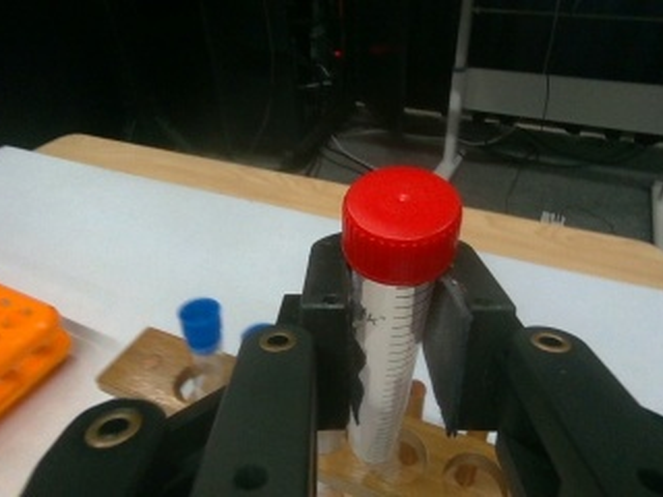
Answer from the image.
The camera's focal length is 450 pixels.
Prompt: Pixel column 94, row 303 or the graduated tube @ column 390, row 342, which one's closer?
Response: graduated tube @ column 390, row 342

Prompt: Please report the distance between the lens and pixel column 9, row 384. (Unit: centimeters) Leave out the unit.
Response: 28.1

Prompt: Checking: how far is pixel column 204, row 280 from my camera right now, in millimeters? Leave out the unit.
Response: 384

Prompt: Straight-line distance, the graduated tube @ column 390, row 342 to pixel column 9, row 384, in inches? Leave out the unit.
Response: 11.6

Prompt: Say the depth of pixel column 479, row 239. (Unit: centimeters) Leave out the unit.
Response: 44.2

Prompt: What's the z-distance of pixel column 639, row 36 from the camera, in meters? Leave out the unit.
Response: 1.557

